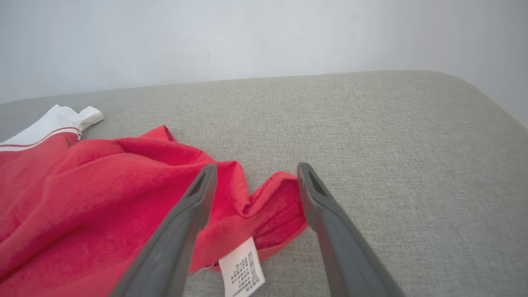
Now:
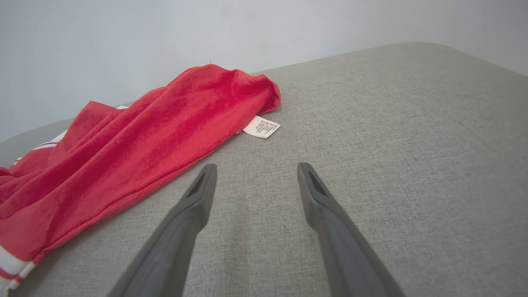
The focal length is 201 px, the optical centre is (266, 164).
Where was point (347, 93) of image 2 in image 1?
[336, 149]
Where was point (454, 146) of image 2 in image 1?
[437, 270]
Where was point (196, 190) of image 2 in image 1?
on the gripper
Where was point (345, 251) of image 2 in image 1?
on the gripper
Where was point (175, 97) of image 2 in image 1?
moved
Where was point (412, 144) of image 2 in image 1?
[388, 254]
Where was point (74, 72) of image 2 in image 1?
[62, 44]
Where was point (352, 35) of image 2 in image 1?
[371, 47]
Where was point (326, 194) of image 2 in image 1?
on the gripper
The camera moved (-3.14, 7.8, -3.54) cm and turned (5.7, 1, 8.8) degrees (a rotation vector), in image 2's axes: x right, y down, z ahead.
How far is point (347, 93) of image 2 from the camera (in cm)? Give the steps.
Match in image 1: (336, 149)
Lens distortion: small
Without the rotation = (336, 149) rotated by (-5.7, -1, -8.8) degrees = (330, 159)
Parallax in y = 159 - 93 = 66 px
Pixels from centre = 159 - 164 = -5 px
Depth = (focal length * move down - pixels from centre * move ahead) / parallax = (201 * 7.8 - (-5) * (-3.54)) / 66 = (1567.8 - 17.7) / 66 = 1550.1 / 66 = 23.5 cm
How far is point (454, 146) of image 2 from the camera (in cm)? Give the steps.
Match in image 1: (437, 270)
Lens distortion: too large to triangulate
Depth by eye ≈ 15.6 cm
